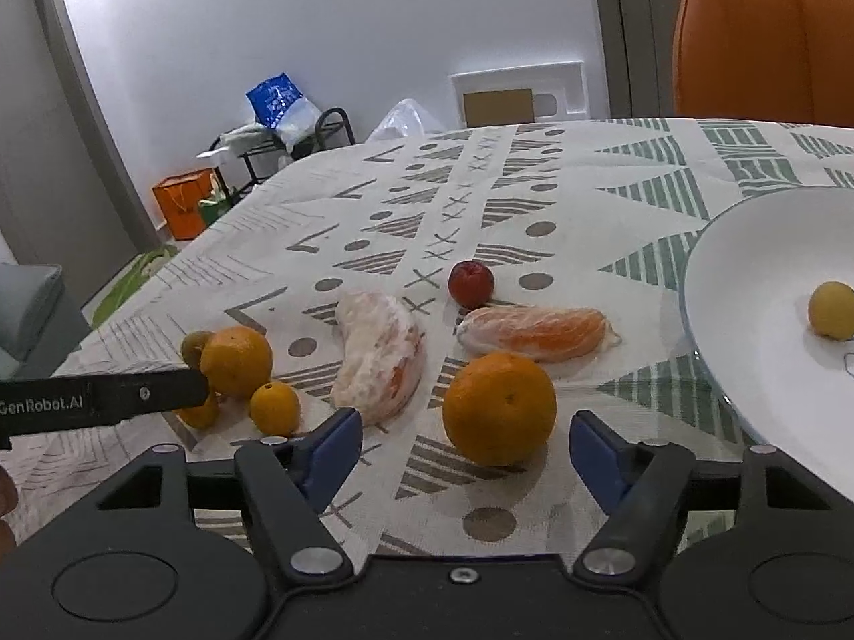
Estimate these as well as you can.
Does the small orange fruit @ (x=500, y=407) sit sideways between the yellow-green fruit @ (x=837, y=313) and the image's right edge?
no
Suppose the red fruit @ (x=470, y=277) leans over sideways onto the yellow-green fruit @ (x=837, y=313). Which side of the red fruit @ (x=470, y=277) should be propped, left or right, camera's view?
right
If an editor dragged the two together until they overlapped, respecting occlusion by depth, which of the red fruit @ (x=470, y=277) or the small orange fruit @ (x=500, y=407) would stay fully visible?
the small orange fruit
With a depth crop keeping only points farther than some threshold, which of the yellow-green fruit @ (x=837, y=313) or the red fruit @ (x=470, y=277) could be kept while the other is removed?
the red fruit
